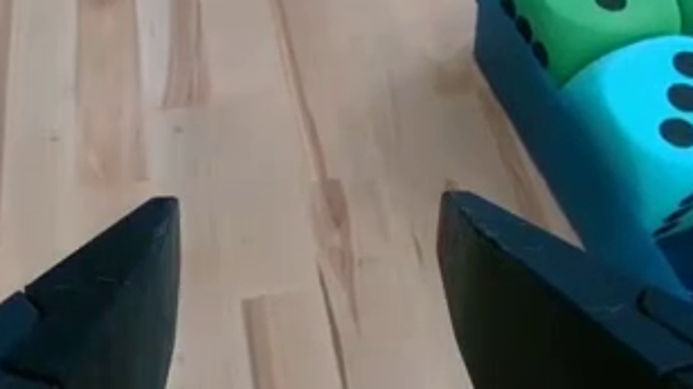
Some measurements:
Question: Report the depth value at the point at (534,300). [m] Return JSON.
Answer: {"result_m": 0.082}

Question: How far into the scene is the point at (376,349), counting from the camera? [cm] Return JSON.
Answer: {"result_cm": 38.8}

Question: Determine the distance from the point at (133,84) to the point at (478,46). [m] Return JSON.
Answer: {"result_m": 0.221}

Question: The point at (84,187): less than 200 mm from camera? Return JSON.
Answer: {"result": false}

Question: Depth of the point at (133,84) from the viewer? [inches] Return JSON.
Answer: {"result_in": 17.9}

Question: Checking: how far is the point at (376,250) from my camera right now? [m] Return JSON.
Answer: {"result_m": 0.414}

